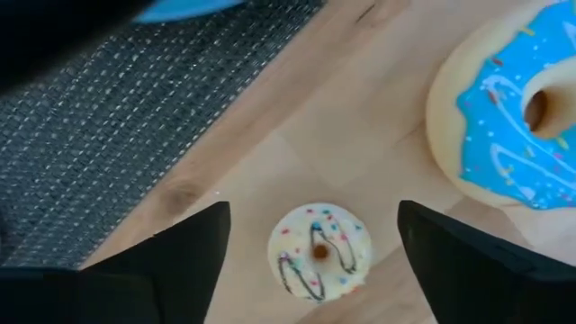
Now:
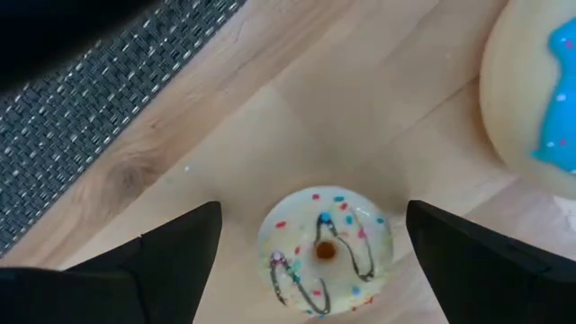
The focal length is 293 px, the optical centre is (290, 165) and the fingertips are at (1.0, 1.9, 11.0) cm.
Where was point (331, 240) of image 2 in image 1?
[324, 243]
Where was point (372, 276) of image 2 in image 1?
[354, 270]
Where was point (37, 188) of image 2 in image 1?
[112, 209]
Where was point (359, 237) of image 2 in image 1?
[342, 239]
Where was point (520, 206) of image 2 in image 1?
[474, 215]
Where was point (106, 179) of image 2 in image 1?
[160, 202]
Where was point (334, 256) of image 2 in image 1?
[326, 255]
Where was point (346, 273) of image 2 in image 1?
[336, 267]
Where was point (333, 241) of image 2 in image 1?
[325, 244]
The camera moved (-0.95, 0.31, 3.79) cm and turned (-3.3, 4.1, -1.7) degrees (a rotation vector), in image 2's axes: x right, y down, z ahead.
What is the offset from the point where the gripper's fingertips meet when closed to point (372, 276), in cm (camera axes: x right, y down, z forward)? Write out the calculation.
In image 1: (354, 270)
Lens distortion: small
Without the rotation = (354, 270) rotated by (3.3, -4.1, 1.7) degrees = (329, 252)
Parallax in x = 329 − 372 = -43 px
Pixels from centre = 329 − 290 = 39 px
Depth = (focal length × move right − pixels from centre × move ahead) / parallax = (293 × (-0.95) − 39 × 3.79) / (-43) = (-278.35 − 147.81) / (-43) = -426.16 / (-43) = 9.9 cm
Right of the camera = (x − centre x) × depth / focal length = (372 − 290) × 9.9 / 293 = 2.8 cm
Down from the camera = (y − centre y) × depth / focal length = (276 − 165) × 9.9 / 293 = 3.8 cm
Offset = (right, down, depth) − fingertips = (2.8, 3.8, 9.9) − (1.0, 1.9, 11.0) = (1.8, 1.9, -1.1) cm
Between the fingers? maybe
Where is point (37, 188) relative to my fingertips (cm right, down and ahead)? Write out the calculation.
In image 1: (112, 209)
Lens distortion: small
Without the rotation = (112, 209) rotated by (3.3, -4.1, 1.7) degrees = (82, 188)
Parallax in x = 82 − 37 = 45 px
Pixels from centre = 82 − 290 = -208 px
Depth = (focal length × move right − pixels from centre × move ahead) / parallax = (293 × (-0.95) − (-208) × 3.79) / 45 = (-278.35 − (-788.32)) / 45 = 509.97 / 45 = 11.3 cm
Right of the camera = (x − centre x) × depth / focal length = (37 − 290) × 11.3 / 293 = -9.8 cm
Down from the camera = (y − centre y) × depth / focal length = (188 − 165) × 11.3 / 293 = 0.9 cm
Offset = (right, down, depth) − fingertips = (-9.8, 0.9, 11.3) − (1.0, 1.9, 11.0) = (-10.8, -1.0, 0.3) cm
Between the fingers? no
